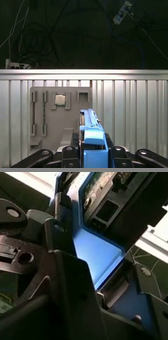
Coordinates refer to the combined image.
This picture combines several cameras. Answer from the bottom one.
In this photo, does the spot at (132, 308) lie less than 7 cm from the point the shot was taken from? No
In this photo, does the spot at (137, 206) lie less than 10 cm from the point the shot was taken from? No
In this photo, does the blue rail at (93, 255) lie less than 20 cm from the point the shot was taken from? Yes
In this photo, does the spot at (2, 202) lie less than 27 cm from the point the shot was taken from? Yes
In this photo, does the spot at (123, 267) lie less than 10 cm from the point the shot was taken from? No
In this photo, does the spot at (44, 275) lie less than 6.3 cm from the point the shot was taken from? No
